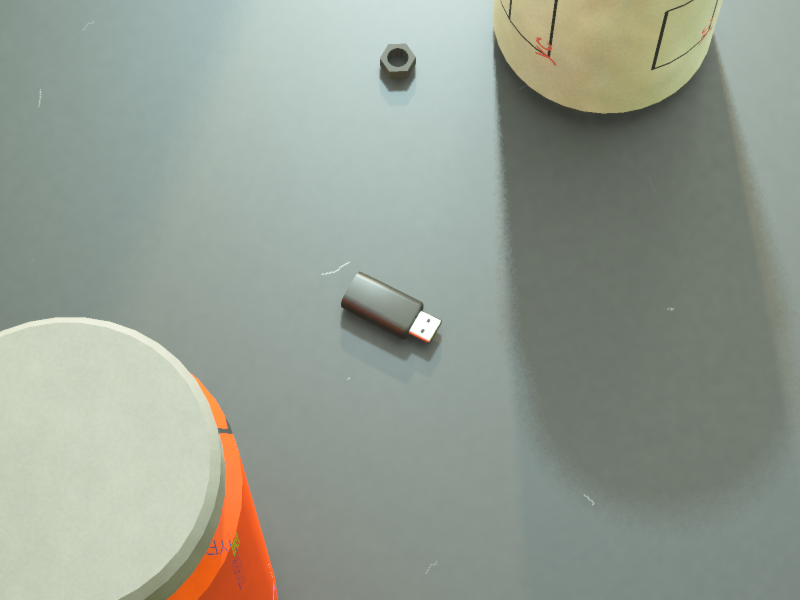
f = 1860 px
How far from the camera would you say the nut at column 395, row 52 is, in cm? A rough figure will do. Answer in JSON.
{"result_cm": 58}
Judging from the image, how far is the plug at column 389, row 309 from the nut at column 395, row 52, in cm? A rough figure will do. Answer in JSON.
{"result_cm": 9}
Camera distance of the spot at column 394, row 26, in cm? A rough figure will do. Answer in JSON.
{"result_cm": 58}
Could you estimate how far the plug at column 389, row 309 is from the camera, in cm? A rough figure will do. Answer in JSON.
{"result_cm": 54}
Is it the case that the spot at column 15, row 599 lies farther from the camera than the spot at column 489, row 74? Answer in JSON.
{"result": false}
Depth to the spot at column 599, row 106, please. (Unit: cm) A rough figure will do. Answer in JSON.
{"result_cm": 56}
Am I right that the spot at column 139, row 562 is closer to the camera than the spot at column 582, row 41, or not? Answer in JSON.
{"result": true}
